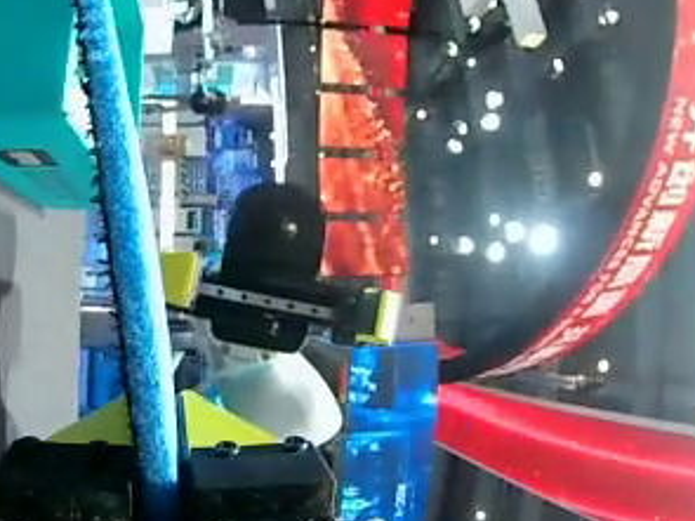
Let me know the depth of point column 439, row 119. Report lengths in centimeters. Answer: approx. 659.7cm
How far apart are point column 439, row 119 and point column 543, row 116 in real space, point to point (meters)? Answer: approx. 1.813m
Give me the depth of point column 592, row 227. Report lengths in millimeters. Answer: approx. 4534mm
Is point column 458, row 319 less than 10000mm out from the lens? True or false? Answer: true
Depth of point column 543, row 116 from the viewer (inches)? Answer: approx. 200.3in
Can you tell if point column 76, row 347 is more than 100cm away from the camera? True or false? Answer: false
